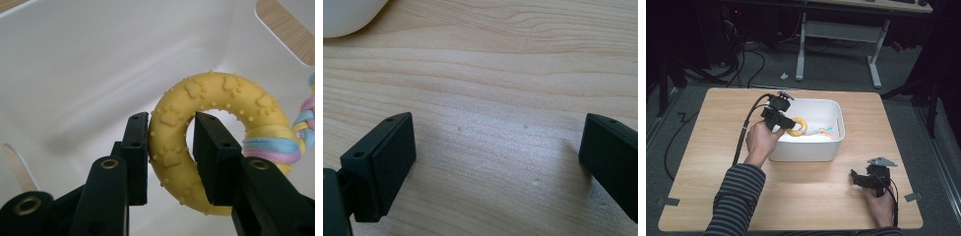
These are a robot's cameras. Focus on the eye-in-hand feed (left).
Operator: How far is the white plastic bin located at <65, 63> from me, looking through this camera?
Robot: 183 mm.
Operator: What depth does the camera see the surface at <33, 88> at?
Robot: 179 mm.
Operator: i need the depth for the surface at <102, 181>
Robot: 61 mm.
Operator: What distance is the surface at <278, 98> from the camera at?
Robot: 252 mm.
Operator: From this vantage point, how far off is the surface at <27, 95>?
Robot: 179 mm.
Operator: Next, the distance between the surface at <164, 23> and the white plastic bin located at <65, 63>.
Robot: 116 mm.
